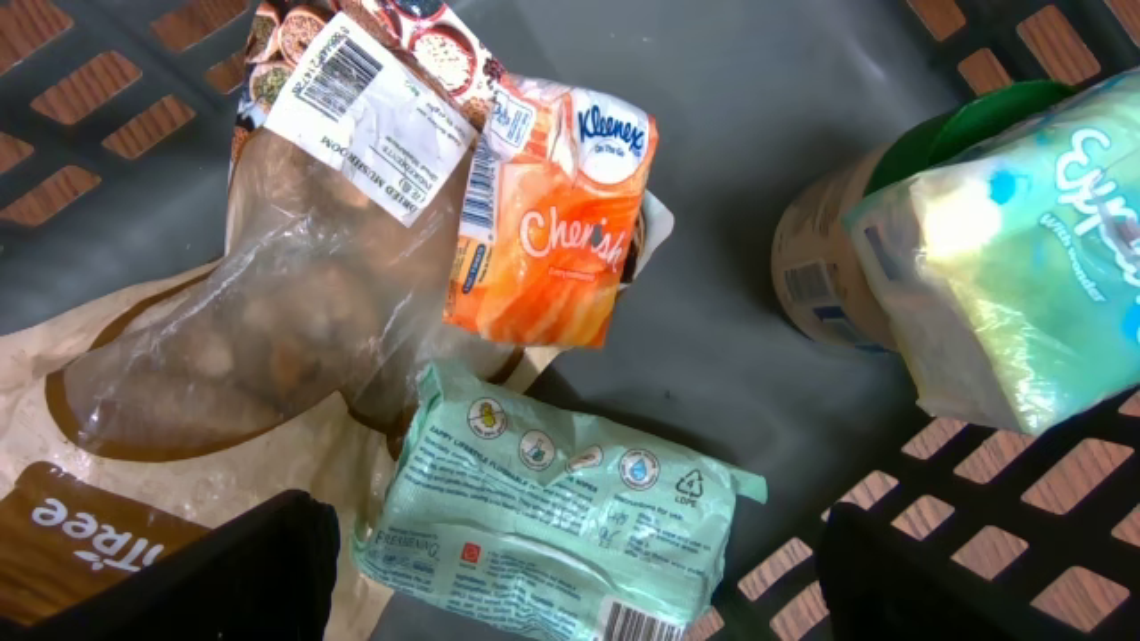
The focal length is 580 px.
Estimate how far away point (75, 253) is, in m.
0.192
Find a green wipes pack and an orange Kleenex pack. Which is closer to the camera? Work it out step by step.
Green wipes pack: pixel (553, 533), depth: about 17.8 cm
Orange Kleenex pack: pixel (567, 145), depth: about 15.7 cm
Comparison: 15.7 < 17.8
Closer: orange Kleenex pack
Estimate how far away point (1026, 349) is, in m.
0.102
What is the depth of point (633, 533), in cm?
18.0
